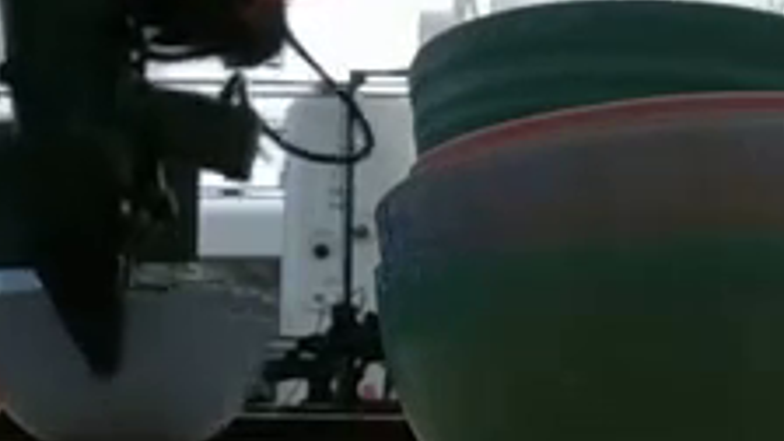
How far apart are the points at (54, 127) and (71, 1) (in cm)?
9.5
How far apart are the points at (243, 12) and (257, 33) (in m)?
0.01
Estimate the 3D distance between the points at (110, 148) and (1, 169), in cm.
4.1
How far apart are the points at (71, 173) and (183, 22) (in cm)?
13.6
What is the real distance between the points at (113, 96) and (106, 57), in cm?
1.7
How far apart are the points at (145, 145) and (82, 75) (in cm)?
4.1
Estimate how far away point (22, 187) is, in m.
0.45
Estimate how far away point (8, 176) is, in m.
0.44
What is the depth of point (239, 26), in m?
0.57
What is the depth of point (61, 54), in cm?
51.3
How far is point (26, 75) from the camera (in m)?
0.52
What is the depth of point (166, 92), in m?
0.52
